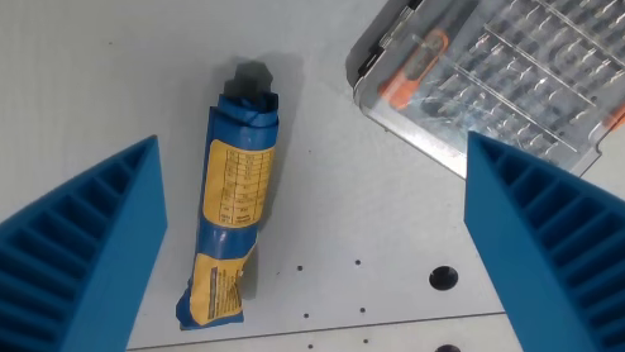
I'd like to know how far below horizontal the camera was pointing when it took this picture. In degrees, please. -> 62
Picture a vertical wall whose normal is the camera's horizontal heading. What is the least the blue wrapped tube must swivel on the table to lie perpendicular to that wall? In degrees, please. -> 12
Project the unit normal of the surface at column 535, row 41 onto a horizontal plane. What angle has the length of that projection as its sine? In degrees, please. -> 3
